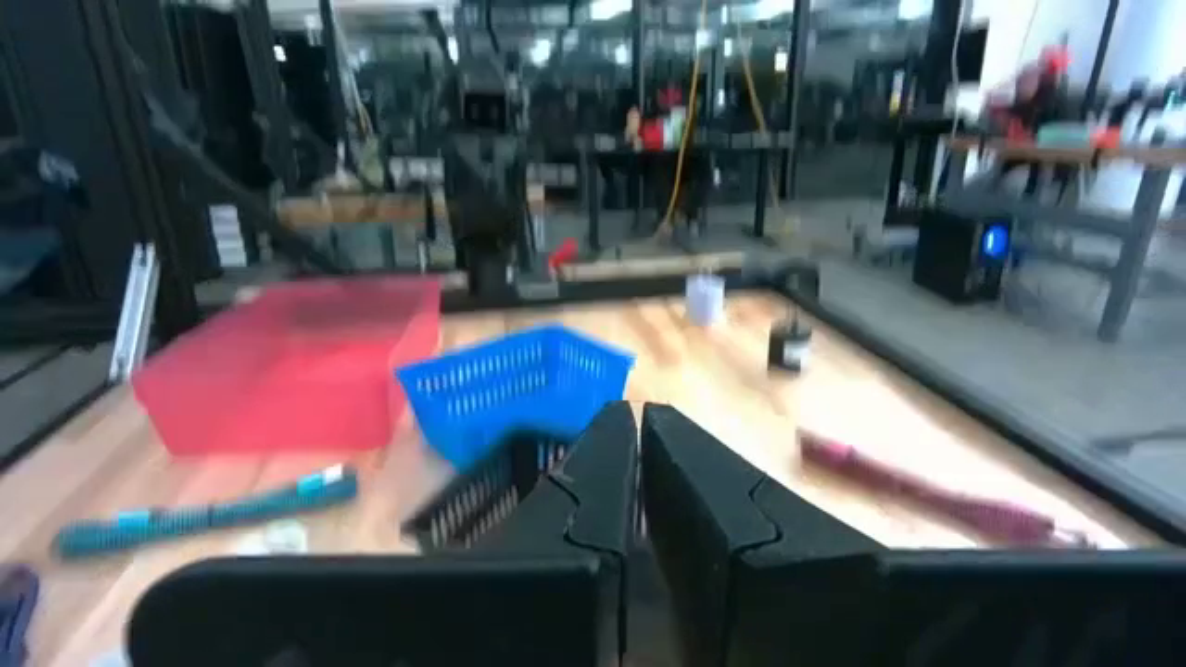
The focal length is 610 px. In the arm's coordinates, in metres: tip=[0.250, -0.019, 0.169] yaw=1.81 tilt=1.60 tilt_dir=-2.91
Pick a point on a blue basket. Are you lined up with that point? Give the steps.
Blue basket: at (532, 380)
Going straight down, the gripper lands: below the image
Error right in the image ≈ -0.070 m
Error up in the image ≈ 0.393 m
Image right, in the arm's axes = (cos(yaw), sin(yaw)) = (cos(1.81), sin(1.81)) = (-0.237, 0.972)
Image up, in the arm's axes = (-sin(yaw), cos(yaw)) = (-0.972, -0.237)
Move = error right · image right + error up · image up = -0.070 · (-0.237, 0.972) + 0.393 · (-0.972, -0.237) = (-0.365, -0.161) m
New position = tip + move = (0.250, -0.019) + (-0.365, -0.161) = (-0.115, -0.180) m
Distance to move = √((-0.365)² + (-0.161)²) = 0.399 m
Lined up (within 0.02 m)? 0.399 ≥ 0.02, so no
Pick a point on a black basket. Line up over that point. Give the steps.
Black basket: at (471, 506)
Going straight down, the gripper lands: below the image
Error right in the image ≈ -0.082 m
Error up in the image ≈ 0.179 m
Image right, in the arm's axes = (cos(yaw), sin(yaw)) = (cos(1.81), sin(1.81)) = (-0.237, 0.972)
Image up, in the arm's axes = (-sin(yaw), cos(yaw)) = (-0.972, -0.237)
Move = error right · image right + error up · image up = -0.082 · (-0.237, 0.972) + 0.179 · (-0.972, -0.237) = (-0.155, -0.122) m
New position = tip + move = (0.250, -0.019) + (-0.155, -0.122) = (0.095, -0.141) m
Distance to move = √((-0.155)² + (-0.122)²) = 0.197 m
Lined up before the move (within 0.02 m)? 0.197 ≥ 0.02, so no
